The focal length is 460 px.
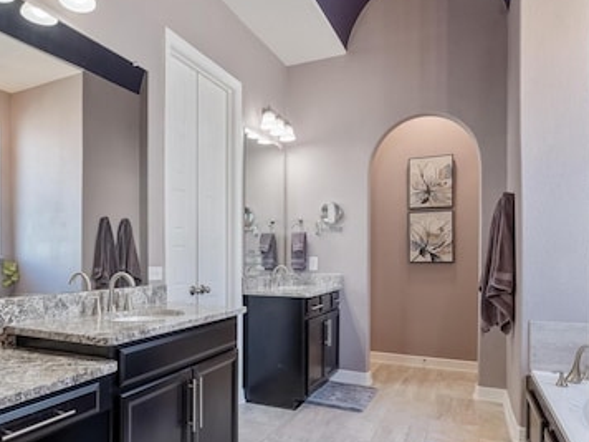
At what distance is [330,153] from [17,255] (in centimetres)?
313

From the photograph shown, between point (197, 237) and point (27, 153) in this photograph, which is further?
point (197, 237)

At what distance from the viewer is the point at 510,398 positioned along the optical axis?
3.35m

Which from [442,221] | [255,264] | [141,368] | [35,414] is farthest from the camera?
[442,221]

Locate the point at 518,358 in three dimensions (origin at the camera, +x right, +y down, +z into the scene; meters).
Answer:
(1.42, 0.89, 3.01)

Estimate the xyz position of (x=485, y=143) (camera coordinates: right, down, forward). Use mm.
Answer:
(1527, -616, 3913)

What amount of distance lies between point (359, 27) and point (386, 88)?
2.17ft

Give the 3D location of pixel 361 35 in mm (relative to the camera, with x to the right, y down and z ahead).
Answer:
(595, -1700, 4412)

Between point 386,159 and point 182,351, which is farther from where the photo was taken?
point 386,159

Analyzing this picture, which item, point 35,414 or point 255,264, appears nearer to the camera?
point 35,414

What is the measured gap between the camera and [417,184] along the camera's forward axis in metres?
4.89

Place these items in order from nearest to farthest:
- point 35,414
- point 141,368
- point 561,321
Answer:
point 35,414, point 141,368, point 561,321

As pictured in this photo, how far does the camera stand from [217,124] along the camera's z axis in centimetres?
353

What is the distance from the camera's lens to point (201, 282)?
10.5 ft

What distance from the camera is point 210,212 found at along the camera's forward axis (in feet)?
11.1

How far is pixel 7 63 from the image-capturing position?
1826mm

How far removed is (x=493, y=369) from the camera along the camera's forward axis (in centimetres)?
381

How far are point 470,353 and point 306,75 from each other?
3.23 meters

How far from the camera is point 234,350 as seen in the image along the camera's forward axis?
2381 mm

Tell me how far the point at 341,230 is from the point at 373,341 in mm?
1481

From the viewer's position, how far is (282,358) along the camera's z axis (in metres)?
3.49

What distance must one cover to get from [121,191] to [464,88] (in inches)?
117

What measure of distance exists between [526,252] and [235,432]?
2042 mm
